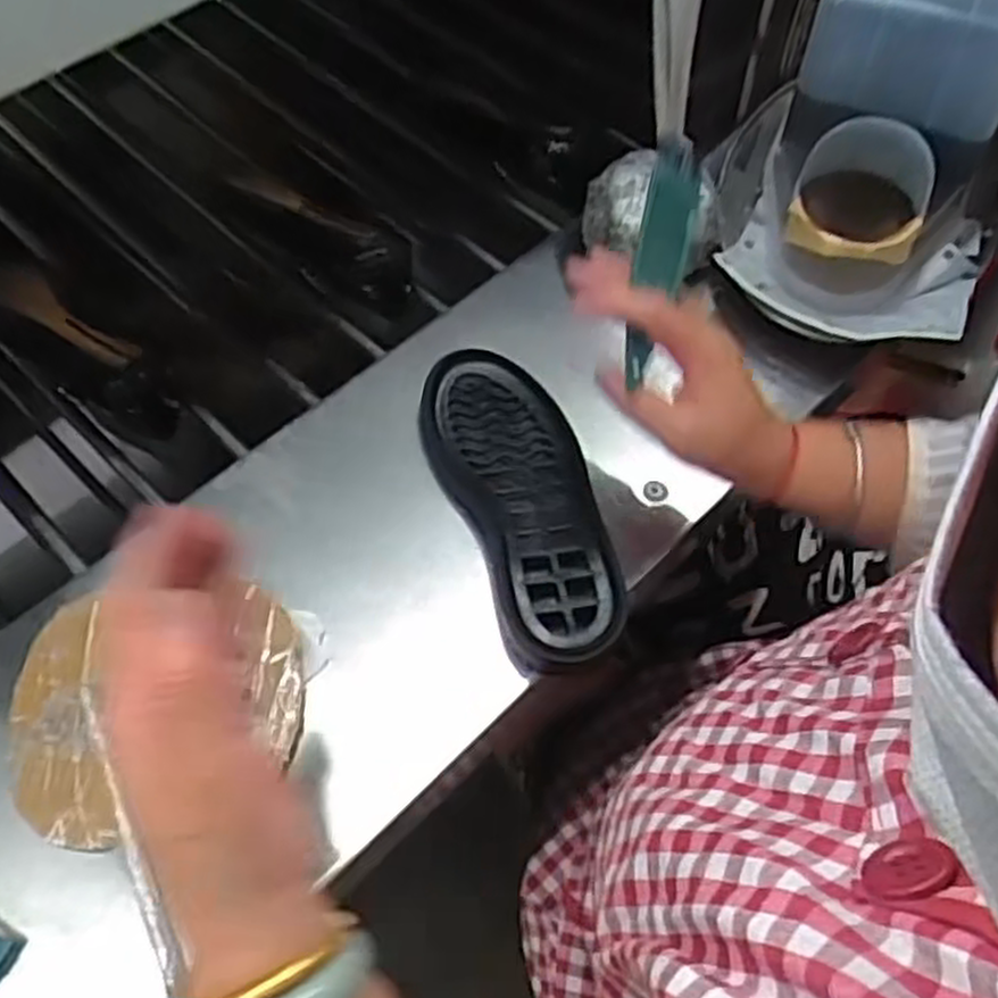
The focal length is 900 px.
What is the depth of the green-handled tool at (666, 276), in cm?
48.0
